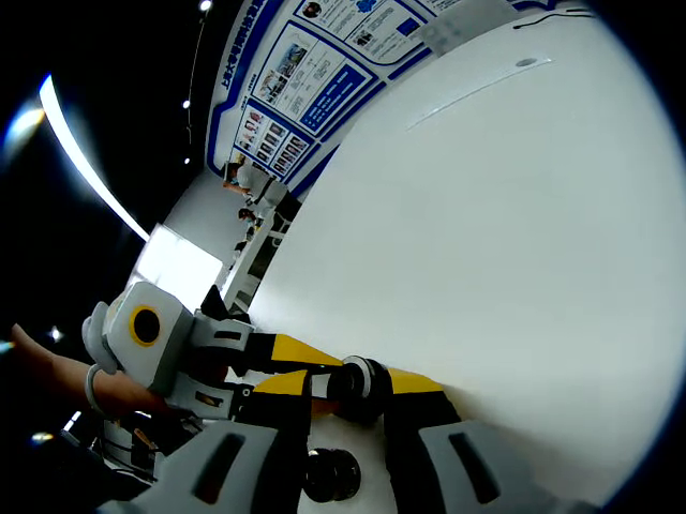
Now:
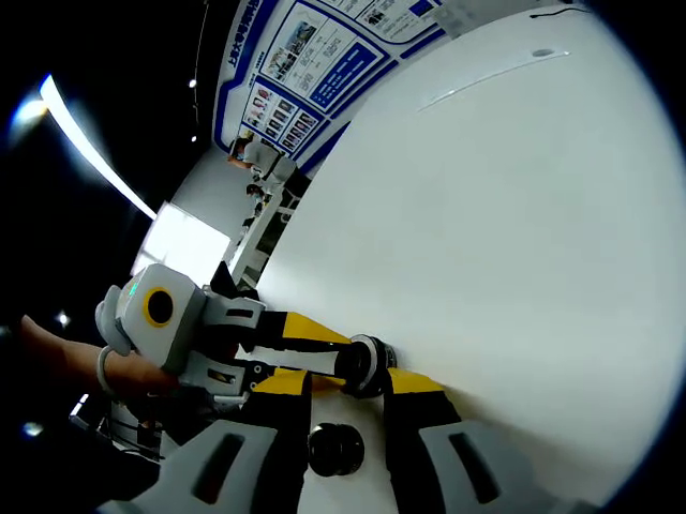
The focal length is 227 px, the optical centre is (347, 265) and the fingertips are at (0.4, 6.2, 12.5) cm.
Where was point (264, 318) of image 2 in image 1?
[252, 340]
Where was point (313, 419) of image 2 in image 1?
[310, 436]
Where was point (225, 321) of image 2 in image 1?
[213, 343]
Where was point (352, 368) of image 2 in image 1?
[345, 390]
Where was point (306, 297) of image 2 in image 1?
[297, 320]
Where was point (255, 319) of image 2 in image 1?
[244, 341]
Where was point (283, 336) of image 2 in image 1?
[272, 359]
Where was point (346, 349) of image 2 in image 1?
[339, 371]
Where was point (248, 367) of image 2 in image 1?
[236, 391]
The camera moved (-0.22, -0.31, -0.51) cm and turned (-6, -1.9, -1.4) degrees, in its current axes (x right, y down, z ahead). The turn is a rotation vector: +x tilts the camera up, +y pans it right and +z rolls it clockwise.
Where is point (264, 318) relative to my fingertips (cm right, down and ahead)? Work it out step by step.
In image 1: (252, 340)
Lens distortion: small
With the camera's turn undone = (252, 340) rotated by (6, 1.9, 1.4) degrees = (262, 312)
Parallax in y = 312 - 318 = -6 px, too small to triangulate
Depth ~ 15.3 cm
Right of the camera ~ -6.0 cm
Down from the camera ~ 3.9 cm
Offset = (right, down, depth) - fingertips = (-6.0, 3.9, 15.3) - (0.4, 6.2, 12.5) = (-6.4, -2.3, 2.8) cm
If I closed now, would that point be between the fingertips? no
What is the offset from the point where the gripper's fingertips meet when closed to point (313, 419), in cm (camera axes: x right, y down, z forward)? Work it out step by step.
In image 1: (310, 436)
Lens distortion: too large to triangulate
Depth ~ 16.4 cm
Right of the camera ~ -3.0 cm
Down from the camera ~ 13.5 cm
Offset = (right, down, depth) - fingertips = (-3.0, 13.5, 16.4) - (0.4, 6.2, 12.5) = (-3.4, 7.3, 3.9) cm
If I closed now, would that point be between the fingertips? no
